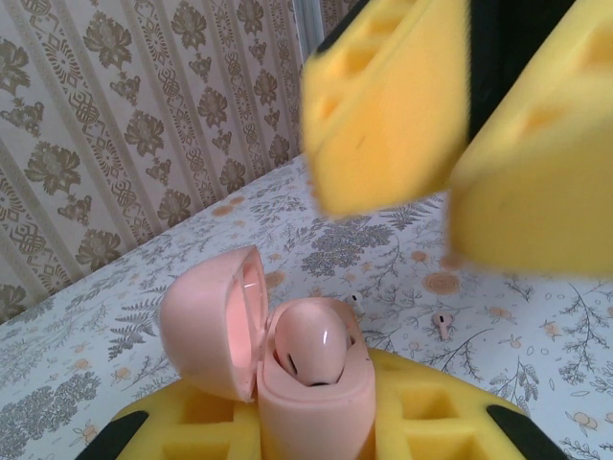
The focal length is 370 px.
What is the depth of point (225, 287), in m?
0.06
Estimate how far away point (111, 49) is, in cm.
53.1
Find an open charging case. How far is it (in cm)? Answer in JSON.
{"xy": [318, 414], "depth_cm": 5.5}
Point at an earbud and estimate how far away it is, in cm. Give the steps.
Pixel: (308, 354)
Endpoints: (313, 299), (313, 385)
Span in pixels = 385 - 299 = 86 px
True span ≈ 1.5 cm
Depth = focal length · true span / span in pixels = 370 · 1.5 / 86 = 6.5 cm
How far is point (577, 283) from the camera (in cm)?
38.6
